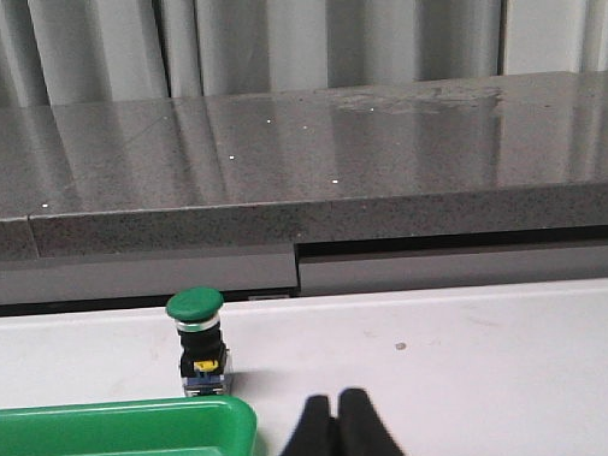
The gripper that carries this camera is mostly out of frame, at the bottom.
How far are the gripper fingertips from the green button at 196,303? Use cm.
approx. 29.7 centimeters
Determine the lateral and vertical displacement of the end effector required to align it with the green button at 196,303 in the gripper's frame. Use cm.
left by 9.5 centimeters; down by 8.7 centimeters
